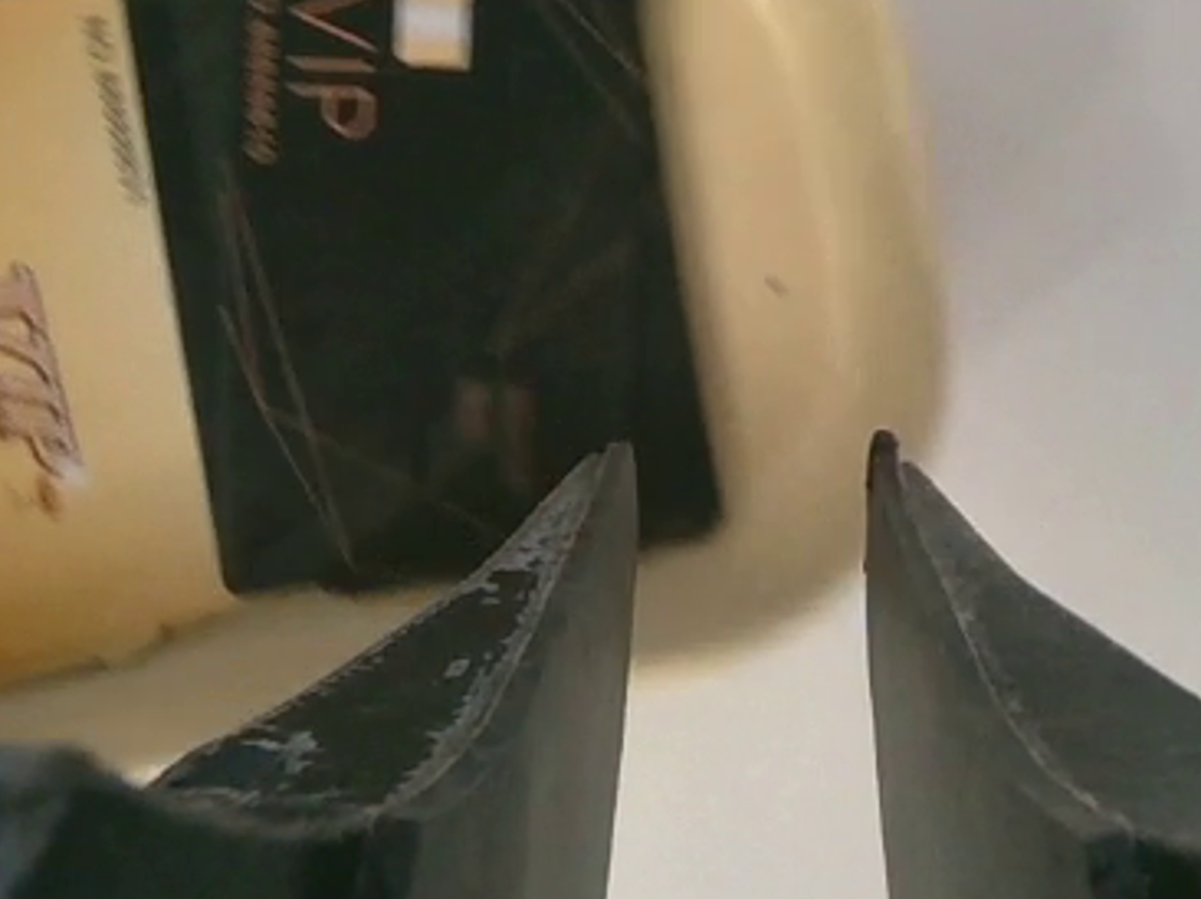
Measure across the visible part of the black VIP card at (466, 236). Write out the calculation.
True size ≈ 6.6 cm
Edges: (171, 285), (664, 204)
Apparent size = √((664 - 171)² + (285 - 204)²) = 500 px
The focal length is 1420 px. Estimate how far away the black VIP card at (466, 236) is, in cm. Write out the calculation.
Depth = focal length · true size / apparent size = 1420 · 6.6 / 500 = 18.7 cm
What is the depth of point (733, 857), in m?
0.210
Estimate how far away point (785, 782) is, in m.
0.210
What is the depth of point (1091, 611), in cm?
20.9
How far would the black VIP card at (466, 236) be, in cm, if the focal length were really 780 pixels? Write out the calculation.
Depth = focal length · true size / apparent size = 780 · 6.6 / 500 = 10.3 cm
